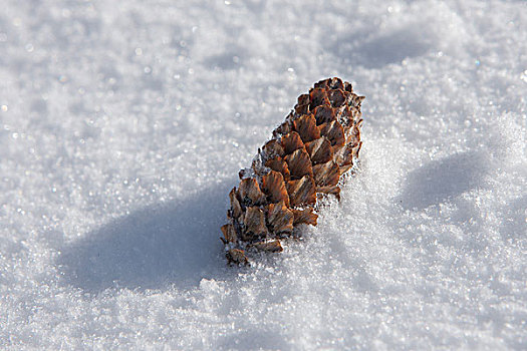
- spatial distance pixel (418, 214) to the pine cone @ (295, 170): 2.1 inches
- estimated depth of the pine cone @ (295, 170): 10.4 inches
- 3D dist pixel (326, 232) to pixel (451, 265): 1.9 inches
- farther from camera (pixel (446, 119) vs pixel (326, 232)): pixel (446, 119)
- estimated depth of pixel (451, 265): 10.2 inches
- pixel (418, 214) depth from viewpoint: 11.0 inches
